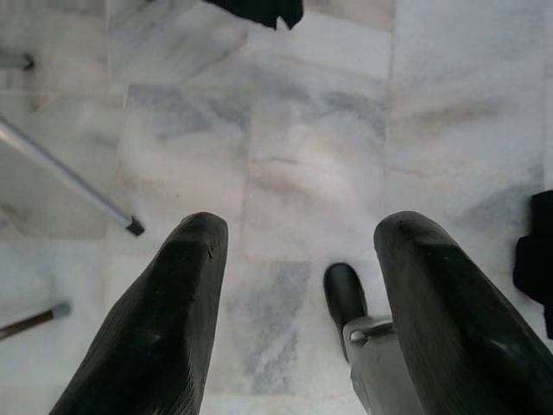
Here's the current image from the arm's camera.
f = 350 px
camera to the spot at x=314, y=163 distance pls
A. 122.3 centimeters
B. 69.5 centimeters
B
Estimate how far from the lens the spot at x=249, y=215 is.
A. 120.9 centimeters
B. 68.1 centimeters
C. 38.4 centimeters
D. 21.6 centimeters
B
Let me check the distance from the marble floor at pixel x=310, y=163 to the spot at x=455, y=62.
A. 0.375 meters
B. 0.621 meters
A
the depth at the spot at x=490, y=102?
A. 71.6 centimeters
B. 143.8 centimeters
A
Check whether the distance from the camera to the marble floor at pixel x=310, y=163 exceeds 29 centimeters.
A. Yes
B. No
A
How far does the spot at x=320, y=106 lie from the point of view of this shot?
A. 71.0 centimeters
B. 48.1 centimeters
A
